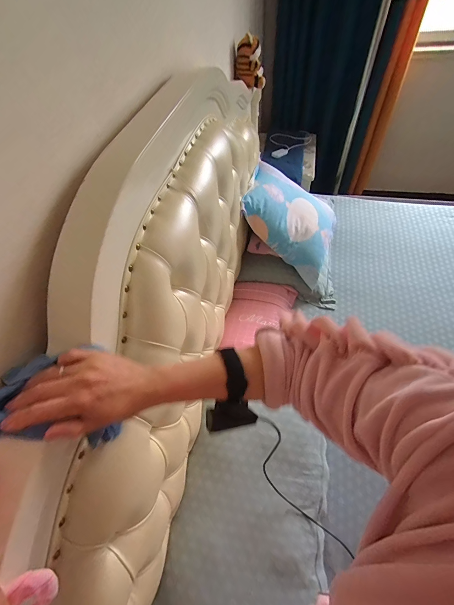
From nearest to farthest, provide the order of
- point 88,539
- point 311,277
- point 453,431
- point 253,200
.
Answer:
point 453,431, point 88,539, point 253,200, point 311,277

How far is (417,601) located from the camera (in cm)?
18.2

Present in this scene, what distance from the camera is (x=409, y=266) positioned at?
126.4 centimetres

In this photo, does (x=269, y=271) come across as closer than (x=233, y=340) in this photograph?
No

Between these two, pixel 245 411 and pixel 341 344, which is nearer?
pixel 341 344

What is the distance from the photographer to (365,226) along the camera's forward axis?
1.44 m

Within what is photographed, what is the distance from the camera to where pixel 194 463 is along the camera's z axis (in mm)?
789

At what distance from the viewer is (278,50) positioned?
5.287ft

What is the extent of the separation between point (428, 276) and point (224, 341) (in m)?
0.97

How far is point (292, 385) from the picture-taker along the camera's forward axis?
1.204 ft

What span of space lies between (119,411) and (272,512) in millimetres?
626

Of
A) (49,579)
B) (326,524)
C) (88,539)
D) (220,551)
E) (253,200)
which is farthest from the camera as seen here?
(253,200)

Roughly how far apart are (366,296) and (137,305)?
1049 millimetres

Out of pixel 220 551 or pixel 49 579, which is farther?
pixel 220 551

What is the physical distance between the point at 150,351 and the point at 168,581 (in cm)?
61.9

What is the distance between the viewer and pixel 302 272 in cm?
113.4

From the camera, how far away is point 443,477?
0.20 meters

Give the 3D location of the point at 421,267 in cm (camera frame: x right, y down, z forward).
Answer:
(89.7, -16.3, 126.1)

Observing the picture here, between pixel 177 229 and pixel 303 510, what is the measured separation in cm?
78.1

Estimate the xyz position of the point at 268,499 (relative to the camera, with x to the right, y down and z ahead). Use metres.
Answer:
(0.111, 0.524, 0.730)

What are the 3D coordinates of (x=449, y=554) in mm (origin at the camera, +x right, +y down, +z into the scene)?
(144, 163, 177)

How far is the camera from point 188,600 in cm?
62.1

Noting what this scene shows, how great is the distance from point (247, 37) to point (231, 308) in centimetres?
103.0
